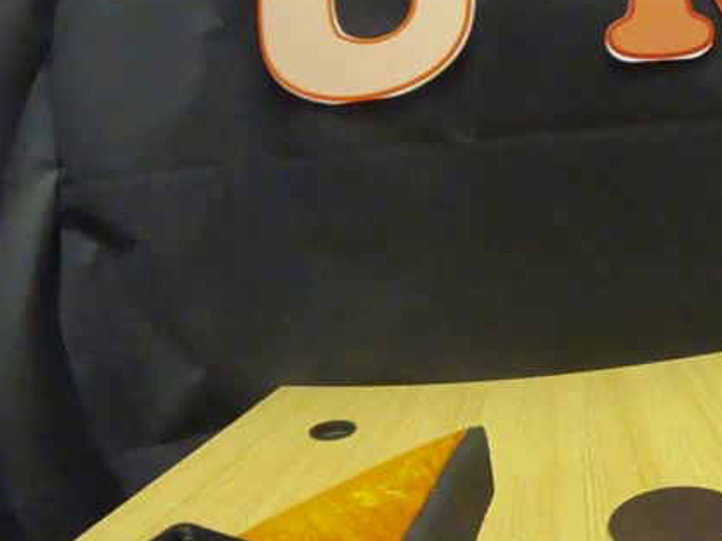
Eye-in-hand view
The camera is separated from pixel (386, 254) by 68.6 centimetres.
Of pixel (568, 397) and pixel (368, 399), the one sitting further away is pixel (368, 399).
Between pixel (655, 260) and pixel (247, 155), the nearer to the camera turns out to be pixel (655, 260).
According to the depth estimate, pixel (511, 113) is 58.0 centimetres from the camera.
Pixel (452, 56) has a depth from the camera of 57.4 centimetres.
